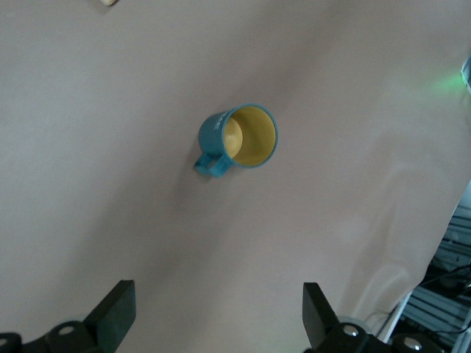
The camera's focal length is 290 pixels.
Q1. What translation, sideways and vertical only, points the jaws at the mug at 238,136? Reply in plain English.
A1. For the TCP to aim directly at the mug at 238,136, the required in-plane correction is 10 mm to the right and 104 mm up.

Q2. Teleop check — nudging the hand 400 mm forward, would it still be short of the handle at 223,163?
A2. No.

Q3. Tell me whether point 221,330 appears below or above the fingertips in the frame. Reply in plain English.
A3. In the frame, point 221,330 is below the fingertips.

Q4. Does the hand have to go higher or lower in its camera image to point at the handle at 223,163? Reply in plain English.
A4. Seen from the hand camera, aiming at the handle at 223,163 calls for a shift up.

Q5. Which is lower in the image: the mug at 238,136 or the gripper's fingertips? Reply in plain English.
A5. The gripper's fingertips are lower in the image.

